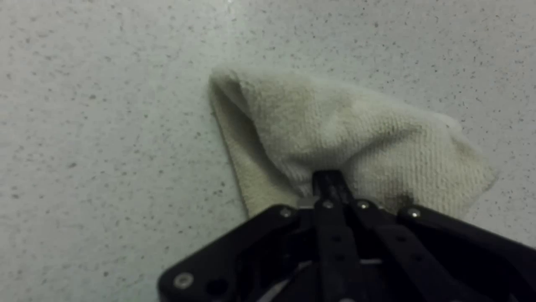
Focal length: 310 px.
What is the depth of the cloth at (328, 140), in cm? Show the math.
Real size ≈ 12.4 cm
Edge pixels: (222, 139), (469, 142)
Apparent size = √((469 - 222)² + (142 - 139)²) = 247 px
Distance from the camera = focal length × real size / apparent size = 310 × 12.4 / 247 = 15.6 cm
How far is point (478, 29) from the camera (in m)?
0.206
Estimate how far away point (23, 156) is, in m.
0.145
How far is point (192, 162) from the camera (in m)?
0.163
